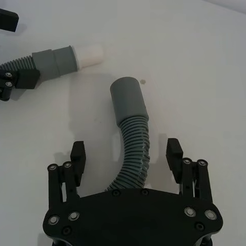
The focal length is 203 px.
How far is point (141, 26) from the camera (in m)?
0.189
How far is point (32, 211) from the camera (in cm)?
14.4
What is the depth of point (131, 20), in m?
0.191
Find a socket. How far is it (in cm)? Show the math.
Position in the image: (127, 92)
Edges: (113, 103), (142, 96)
Size in the image = sqrt((142 - 113)**2 + (103 - 96)**2) = 30 px
Physical size ~ 2.2 cm
Depth = focal length * physical size / size in the image = 203 * 2.2 / 30 = 14.9 cm
